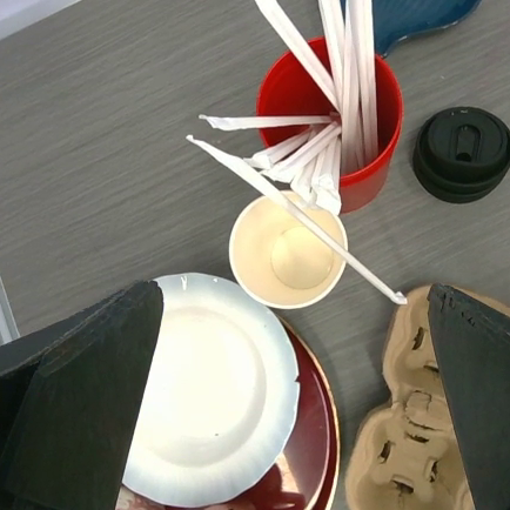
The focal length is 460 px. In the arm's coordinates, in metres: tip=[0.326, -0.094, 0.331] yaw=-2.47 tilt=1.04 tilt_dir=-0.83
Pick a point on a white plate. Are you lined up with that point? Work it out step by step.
White plate: at (217, 411)
Where the gripper would land if lowered vertically: (334, 302)
Error right in the image ≈ -0.113 m
Error up in the image ≈ -0.103 m
Image right, in the arm's axes = (cos(yaw), sin(yaw)) = (cos(-2.47), sin(-2.47)) = (-0.783, -0.622)
Image up, in the arm's axes = (-sin(yaw), cos(yaw)) = (0.622, -0.783)
Move = error right * image right + error up * image up = -0.113 * (-0.783, -0.622) + (-0.103) * (0.622, -0.783) = (0.024, 0.151) m
Goal = tip + move = (0.326, -0.094) + (0.024, 0.151) = (0.350, 0.057) m
Distance to move = sqrt(0.024^2 + 0.151^2) = 0.153 m
Lined up (within 0.02 m)? 0.153 >= 0.02, so no
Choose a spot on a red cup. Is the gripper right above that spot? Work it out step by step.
Red cup: at (288, 92)
Where the gripper would land if lowered vertically: (334, 302)
Error right in the image ≈ -0.029 m
Error up in the image ≈ 0.160 m
Image right, in the arm's axes = (cos(yaw), sin(yaw)) = (cos(-2.47), sin(-2.47)) = (-0.783, -0.622)
Image up, in the arm's axes = (-sin(yaw), cos(yaw)) = (0.622, -0.783)
Move = error right * image right + error up * image up = -0.029 * (-0.783, -0.622) + 0.160 * (0.622, -0.783) = (0.122, -0.107) m
Goal = tip + move = (0.326, -0.094) + (0.122, -0.107) = (0.448, -0.201) m
Distance to move = sqrt(0.122^2 + (-0.107)^2) = 0.162 m
Lined up (within 0.02 m)? 0.162 >= 0.02, so no
